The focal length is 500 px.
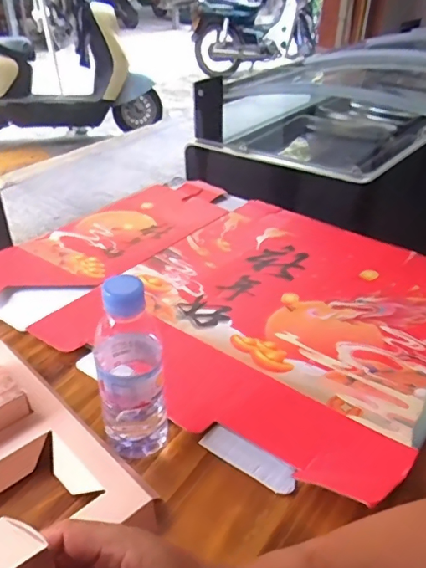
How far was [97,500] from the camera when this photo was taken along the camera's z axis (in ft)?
1.35

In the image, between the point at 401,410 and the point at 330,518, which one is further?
the point at 401,410

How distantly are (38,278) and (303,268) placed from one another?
383mm

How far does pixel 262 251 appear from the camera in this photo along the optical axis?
0.80 m

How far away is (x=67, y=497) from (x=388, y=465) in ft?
0.95

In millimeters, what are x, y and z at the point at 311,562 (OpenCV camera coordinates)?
(65, 184, 319)

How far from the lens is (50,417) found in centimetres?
46.8

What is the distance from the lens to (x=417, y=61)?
1.88m

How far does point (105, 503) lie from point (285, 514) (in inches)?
6.04

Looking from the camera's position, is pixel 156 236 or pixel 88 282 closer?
pixel 88 282

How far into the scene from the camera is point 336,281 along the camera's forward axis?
73.6 cm

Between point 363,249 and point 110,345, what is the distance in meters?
0.50

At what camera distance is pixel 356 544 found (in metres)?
0.32

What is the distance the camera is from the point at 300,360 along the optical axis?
1.913 feet

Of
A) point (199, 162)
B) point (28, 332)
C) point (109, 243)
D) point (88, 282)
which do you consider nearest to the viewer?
point (28, 332)

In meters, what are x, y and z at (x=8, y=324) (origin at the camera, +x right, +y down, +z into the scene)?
(-0.256, 0.052, 0.636)

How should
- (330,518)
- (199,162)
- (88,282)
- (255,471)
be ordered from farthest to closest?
(199,162) → (88,282) → (255,471) → (330,518)

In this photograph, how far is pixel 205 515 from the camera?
0.42 metres

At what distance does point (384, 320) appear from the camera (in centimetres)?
65.2

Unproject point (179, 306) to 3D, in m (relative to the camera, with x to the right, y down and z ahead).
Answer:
(-0.044, 0.031, 0.667)

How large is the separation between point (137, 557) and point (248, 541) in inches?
5.23

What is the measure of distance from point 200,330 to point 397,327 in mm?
254

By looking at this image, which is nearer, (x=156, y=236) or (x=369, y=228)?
(x=156, y=236)
